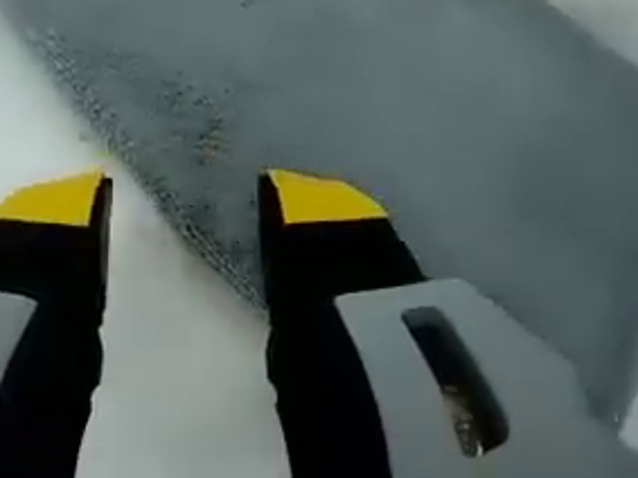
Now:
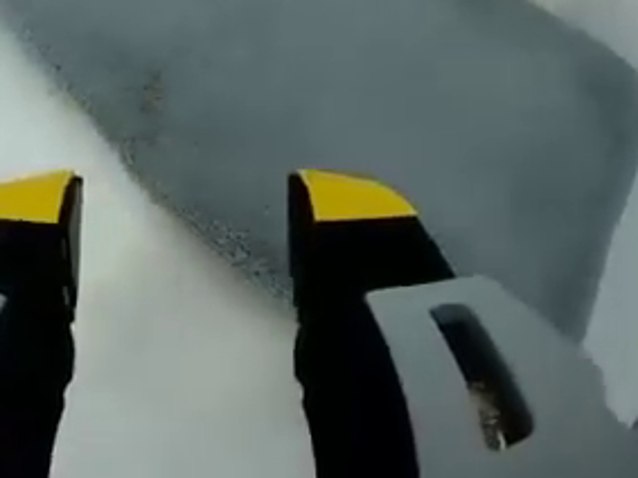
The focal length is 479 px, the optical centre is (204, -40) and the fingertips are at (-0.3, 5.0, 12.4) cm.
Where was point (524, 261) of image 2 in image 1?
[564, 307]
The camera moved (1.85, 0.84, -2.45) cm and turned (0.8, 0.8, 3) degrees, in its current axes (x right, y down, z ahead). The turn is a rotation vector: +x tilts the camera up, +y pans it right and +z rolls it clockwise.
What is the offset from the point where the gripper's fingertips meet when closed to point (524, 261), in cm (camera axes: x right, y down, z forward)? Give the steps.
Match in image 1: (564, 307)
Lens distortion: too large to triangulate
Depth ~ 11.7 cm
Right of the camera ~ 11.6 cm
Down from the camera ~ 10.9 cm
From the fingertips = (right, down, depth) - fingertips = (11.6, 10.9, 11.7) - (-0.3, 5.0, 12.4) = (11.9, 5.9, -0.7) cm
Would closing now pinch that exact spot? no
